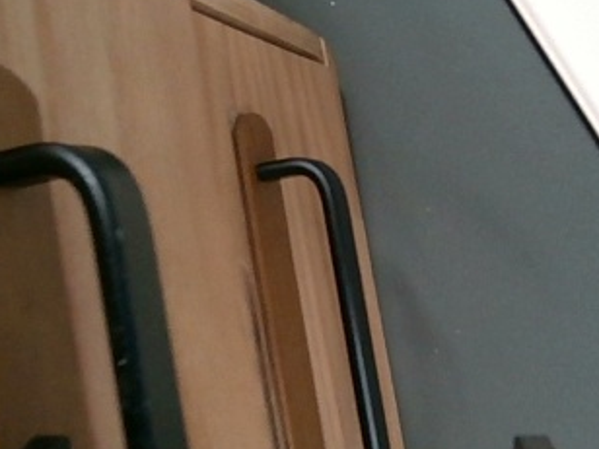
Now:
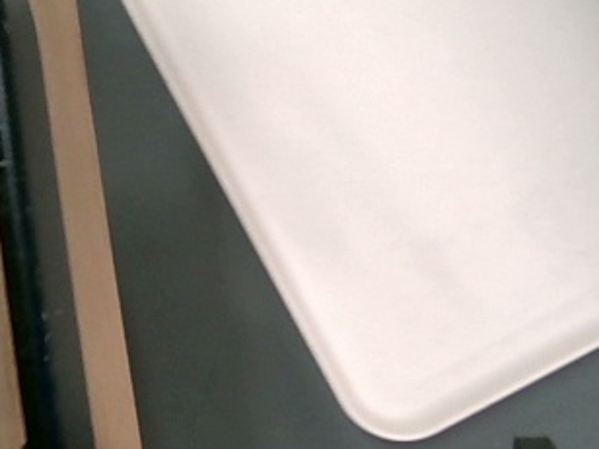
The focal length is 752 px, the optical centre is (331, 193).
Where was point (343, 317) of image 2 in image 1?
out of view
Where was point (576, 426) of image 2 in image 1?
out of view
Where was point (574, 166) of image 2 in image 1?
out of view
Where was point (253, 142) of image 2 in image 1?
out of view
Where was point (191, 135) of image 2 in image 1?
[585, 132]
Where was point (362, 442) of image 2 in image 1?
out of view
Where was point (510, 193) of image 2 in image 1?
out of view
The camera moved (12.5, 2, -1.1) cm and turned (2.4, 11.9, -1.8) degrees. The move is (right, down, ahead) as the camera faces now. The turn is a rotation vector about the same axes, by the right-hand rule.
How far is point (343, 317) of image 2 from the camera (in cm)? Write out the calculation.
Match in image 1: out of view, so can't triangulate
Depth by eye: about 39.6 cm
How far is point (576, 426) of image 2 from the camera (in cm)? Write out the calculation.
Match in image 1: out of view, so can't triangulate
Depth by eye: about 37.8 cm
